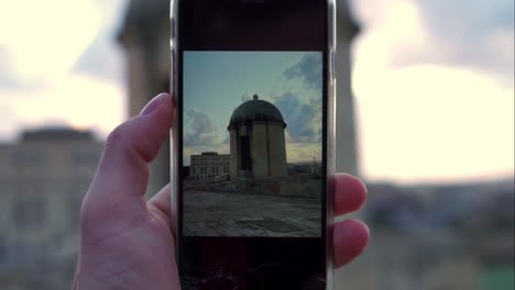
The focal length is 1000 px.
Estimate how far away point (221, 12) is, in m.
0.42
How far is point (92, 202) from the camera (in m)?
0.41
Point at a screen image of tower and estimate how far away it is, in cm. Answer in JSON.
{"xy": [252, 144], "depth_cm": 42.7}
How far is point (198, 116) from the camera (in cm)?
42.2
